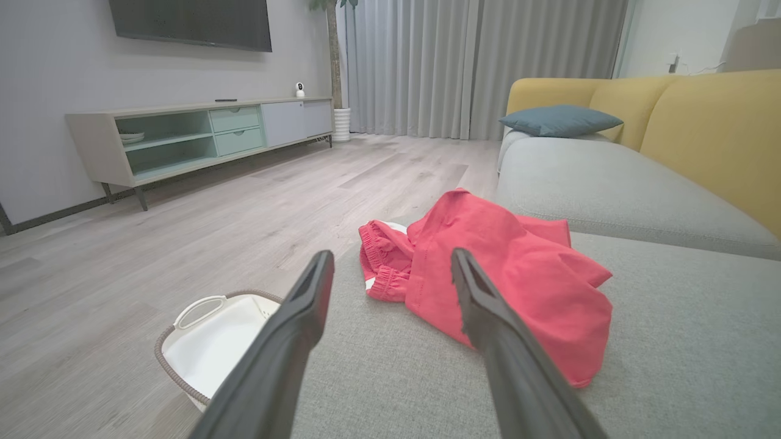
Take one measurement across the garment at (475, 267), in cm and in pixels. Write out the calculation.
True size ≈ 28.3 cm
Edge pixels: (365, 224), (611, 320)
Size in the image = sqrt((611 - 365)^2 + (320 - 224)^2) = 264 px
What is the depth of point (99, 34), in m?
1.466
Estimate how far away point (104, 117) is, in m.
1.329
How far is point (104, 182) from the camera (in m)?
1.536
